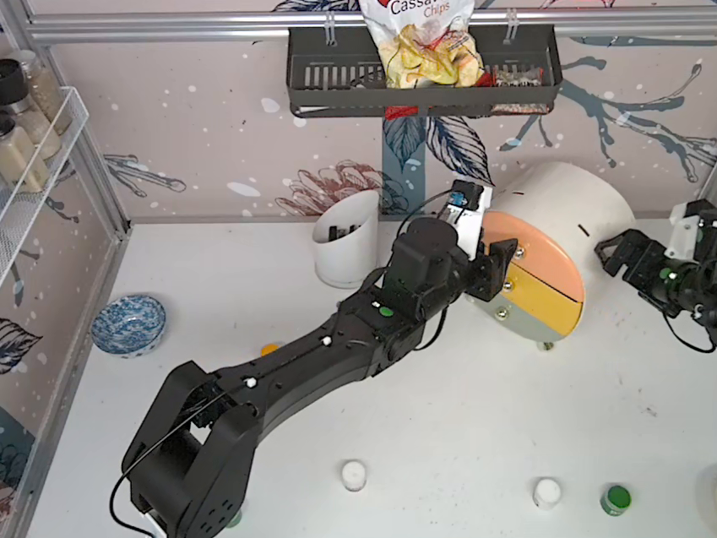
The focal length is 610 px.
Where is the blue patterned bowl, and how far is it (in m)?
(129, 325), 1.048 m
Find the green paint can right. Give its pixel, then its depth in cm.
(616, 501), 83.9 cm
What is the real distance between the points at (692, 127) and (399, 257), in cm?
80.2
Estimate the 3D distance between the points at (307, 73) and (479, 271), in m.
0.43
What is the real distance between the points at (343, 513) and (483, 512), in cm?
19.7
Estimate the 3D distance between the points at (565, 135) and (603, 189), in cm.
25.3
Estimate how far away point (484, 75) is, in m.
0.92
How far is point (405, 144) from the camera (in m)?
1.17
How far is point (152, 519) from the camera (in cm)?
52.9
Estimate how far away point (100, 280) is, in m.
1.20
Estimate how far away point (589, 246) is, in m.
0.88
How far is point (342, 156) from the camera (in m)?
1.18
